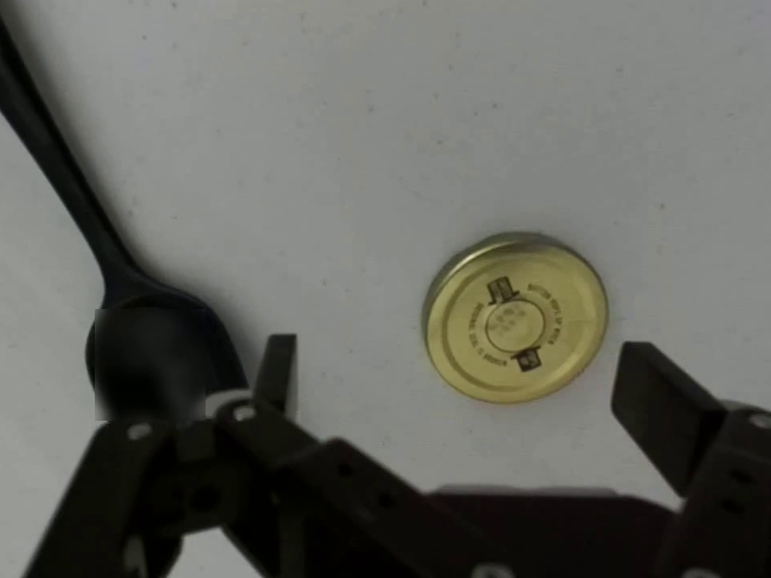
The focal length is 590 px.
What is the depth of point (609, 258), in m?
0.22
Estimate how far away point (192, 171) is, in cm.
20.1
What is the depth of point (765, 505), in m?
0.09
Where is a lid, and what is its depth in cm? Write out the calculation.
Position in the image: (516, 319)
Endpoints: (422, 318), (607, 318)
Apparent size = 607 - 422 = 185 px
Real size: about 6.9 cm
Distance from the camera = focal length * real size / apparent size = 590 * 6.9 / 185 = 22.0 cm
